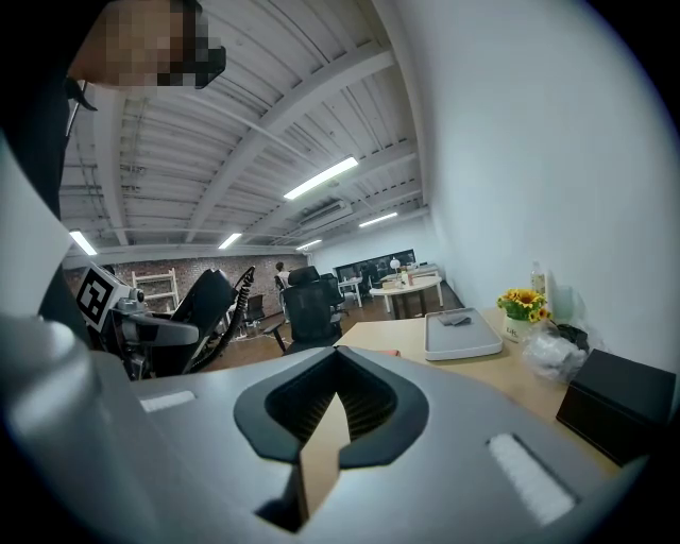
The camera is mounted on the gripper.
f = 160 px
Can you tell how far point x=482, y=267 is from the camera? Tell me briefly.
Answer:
Roughly 1.20 m.
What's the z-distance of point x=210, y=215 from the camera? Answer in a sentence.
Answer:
That's 3.06 m.
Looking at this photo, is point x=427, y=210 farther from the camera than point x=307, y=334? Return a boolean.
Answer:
True
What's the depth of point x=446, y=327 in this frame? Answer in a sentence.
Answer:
Its depth is about 0.60 m.
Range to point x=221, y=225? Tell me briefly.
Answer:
Roughly 3.72 m from the viewpoint.
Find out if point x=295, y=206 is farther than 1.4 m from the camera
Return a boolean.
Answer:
True
